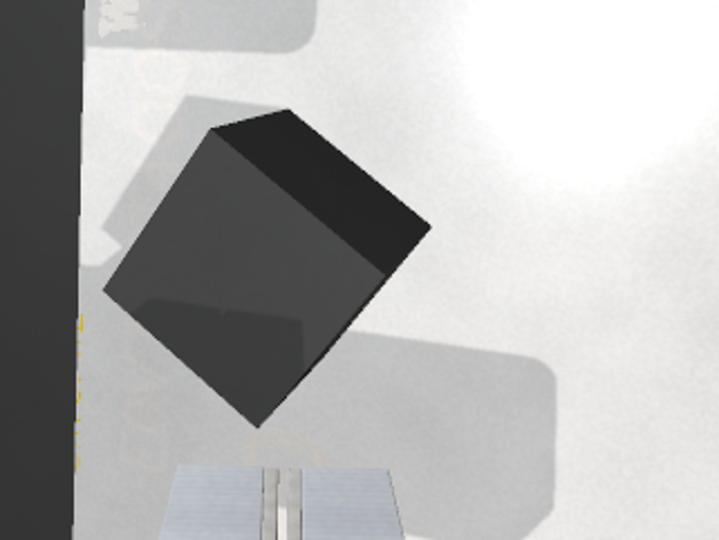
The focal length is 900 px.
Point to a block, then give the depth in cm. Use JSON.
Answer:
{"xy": [263, 258], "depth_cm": 11.7}

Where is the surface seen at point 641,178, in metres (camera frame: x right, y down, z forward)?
(0.039, -0.013, 0.131)

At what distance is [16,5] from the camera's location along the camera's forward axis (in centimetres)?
15.1

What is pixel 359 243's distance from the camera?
116 mm

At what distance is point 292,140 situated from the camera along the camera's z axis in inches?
5.17

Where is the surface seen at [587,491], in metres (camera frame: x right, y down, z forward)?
(0.035, 0.034, 0.145)

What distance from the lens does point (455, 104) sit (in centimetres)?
13.5

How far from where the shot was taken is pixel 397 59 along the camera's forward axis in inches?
5.33

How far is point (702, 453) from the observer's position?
0.138 metres

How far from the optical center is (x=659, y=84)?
0.416ft

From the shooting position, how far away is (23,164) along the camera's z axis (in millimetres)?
159
